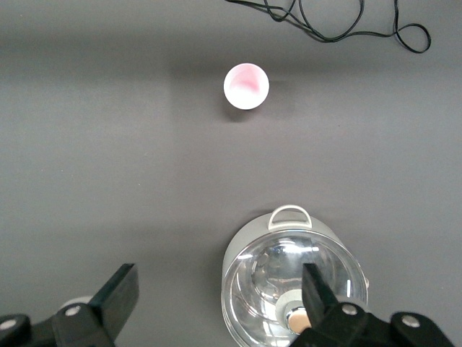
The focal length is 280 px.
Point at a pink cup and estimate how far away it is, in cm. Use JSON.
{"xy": [246, 86], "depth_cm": 52.7}
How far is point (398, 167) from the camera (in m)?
0.57
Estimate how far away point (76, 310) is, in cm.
10.7
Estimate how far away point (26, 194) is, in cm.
58.4
